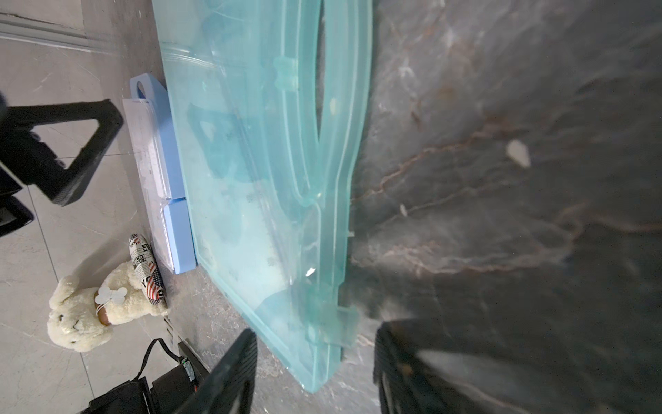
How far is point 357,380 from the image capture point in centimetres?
11.4

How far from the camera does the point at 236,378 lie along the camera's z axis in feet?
0.224

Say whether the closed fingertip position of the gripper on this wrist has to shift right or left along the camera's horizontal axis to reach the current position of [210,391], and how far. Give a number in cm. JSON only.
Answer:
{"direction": "left", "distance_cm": 3.0}

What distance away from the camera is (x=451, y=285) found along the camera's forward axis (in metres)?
0.072

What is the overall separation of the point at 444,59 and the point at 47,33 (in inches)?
36.37

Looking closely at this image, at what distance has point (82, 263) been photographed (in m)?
0.570

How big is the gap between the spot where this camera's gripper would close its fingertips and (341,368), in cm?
3.9

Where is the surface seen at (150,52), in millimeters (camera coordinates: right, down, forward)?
(-167, -143, 230)

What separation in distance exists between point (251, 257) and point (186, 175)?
106mm

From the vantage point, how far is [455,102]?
0.061 m

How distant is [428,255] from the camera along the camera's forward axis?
0.247 feet

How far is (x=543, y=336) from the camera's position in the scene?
0.192ft

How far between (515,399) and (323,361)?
7.8cm

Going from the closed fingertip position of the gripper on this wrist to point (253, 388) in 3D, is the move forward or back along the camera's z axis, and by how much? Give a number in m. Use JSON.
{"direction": "back", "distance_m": 0.023}

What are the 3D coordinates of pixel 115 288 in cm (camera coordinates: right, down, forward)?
(-47.2, 17.5, 53.9)

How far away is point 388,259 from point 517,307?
0.037 meters

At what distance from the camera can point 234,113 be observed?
12.5 cm

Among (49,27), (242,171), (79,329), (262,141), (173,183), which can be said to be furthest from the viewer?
(49,27)

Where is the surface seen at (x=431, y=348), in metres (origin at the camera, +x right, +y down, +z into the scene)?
(0.040, 0.046, 0.082)

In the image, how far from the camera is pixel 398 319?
0.089 m

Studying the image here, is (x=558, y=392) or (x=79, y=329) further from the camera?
(x=79, y=329)

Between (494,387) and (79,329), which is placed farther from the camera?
(79,329)

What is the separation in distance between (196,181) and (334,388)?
0.177 meters

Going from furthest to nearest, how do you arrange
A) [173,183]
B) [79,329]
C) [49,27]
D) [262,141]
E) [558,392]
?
1. [49,27]
2. [79,329]
3. [173,183]
4. [262,141]
5. [558,392]

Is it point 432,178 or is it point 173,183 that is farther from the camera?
point 173,183

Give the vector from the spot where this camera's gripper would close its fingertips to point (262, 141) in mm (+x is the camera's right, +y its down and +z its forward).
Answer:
(-28, -80, 18)

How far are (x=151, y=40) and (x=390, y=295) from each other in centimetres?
28.9
